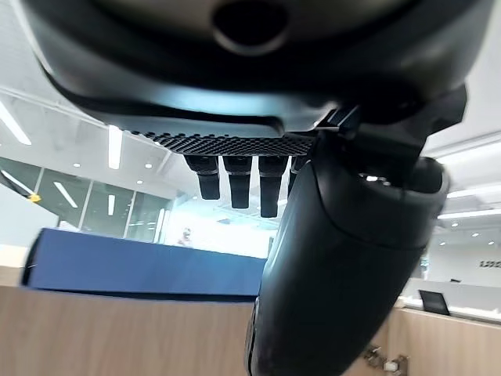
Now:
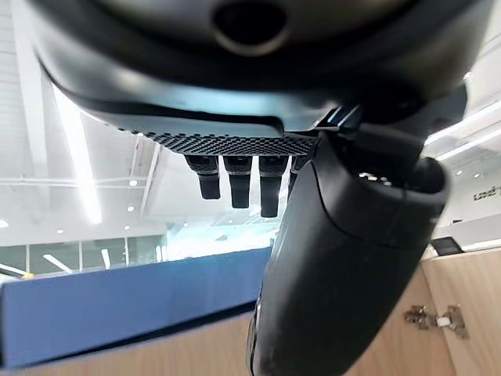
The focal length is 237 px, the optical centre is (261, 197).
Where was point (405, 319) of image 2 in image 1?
hidden
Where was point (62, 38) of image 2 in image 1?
on the gripper
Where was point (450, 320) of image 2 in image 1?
[397, 367]
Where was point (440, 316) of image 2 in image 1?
[389, 361]
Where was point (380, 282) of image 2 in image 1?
on the gripper
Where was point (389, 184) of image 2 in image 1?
on the gripper
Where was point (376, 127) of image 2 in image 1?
on the gripper
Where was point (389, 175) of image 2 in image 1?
on the gripper
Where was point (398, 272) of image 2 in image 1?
on the gripper
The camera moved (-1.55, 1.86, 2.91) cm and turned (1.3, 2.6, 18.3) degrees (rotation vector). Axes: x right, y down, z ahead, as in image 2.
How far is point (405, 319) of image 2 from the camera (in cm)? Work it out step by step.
In image 1: hidden, so can't triangulate
Depth ≈ 42.2 cm
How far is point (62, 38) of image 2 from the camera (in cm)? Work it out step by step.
In image 1: it moves with the camera, so can't triangulate
Depth ≈ 4.4 cm
